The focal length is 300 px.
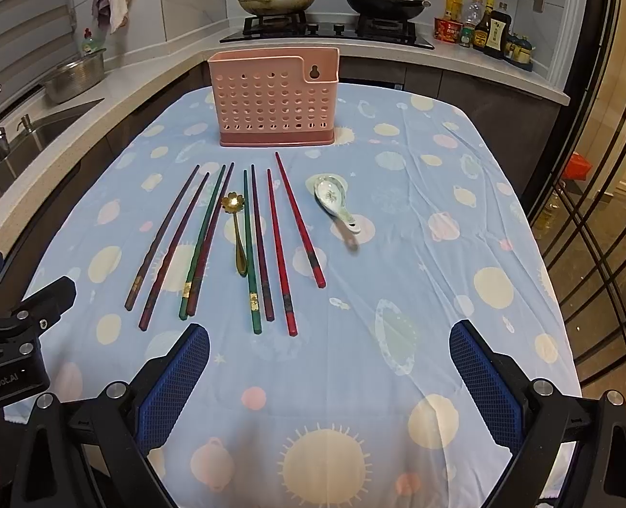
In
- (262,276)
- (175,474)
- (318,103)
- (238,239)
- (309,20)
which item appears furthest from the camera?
(309,20)

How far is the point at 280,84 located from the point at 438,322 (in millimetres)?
354

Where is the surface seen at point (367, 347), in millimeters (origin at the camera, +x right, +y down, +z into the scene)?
(45, 80, 243)

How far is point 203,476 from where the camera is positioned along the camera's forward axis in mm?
169

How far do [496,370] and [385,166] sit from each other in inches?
14.59

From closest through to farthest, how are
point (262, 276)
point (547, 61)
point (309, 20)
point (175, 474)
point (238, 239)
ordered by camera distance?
1. point (175, 474)
2. point (262, 276)
3. point (238, 239)
4. point (547, 61)
5. point (309, 20)

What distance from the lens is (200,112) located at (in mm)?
534

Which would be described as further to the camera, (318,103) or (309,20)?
(309,20)

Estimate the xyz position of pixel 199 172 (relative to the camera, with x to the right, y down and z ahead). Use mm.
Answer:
(-166, -115, 399)

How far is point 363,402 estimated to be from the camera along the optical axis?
0.212m

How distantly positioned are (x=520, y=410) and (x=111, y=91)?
0.929 meters

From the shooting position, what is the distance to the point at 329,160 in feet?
1.355

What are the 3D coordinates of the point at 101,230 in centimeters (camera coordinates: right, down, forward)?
(-28.8, -2.9, 33.0)

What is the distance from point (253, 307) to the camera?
26.4cm

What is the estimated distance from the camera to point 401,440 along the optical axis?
0.190 m

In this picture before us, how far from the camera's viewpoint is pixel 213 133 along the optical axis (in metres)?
0.470

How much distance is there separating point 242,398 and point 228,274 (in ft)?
0.408

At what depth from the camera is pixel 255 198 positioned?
35.8cm

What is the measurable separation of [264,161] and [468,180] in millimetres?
303

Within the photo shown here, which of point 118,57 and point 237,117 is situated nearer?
point 237,117

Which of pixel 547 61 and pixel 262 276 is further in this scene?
pixel 547 61

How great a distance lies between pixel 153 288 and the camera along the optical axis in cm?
27.7

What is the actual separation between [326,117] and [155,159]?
0.936ft
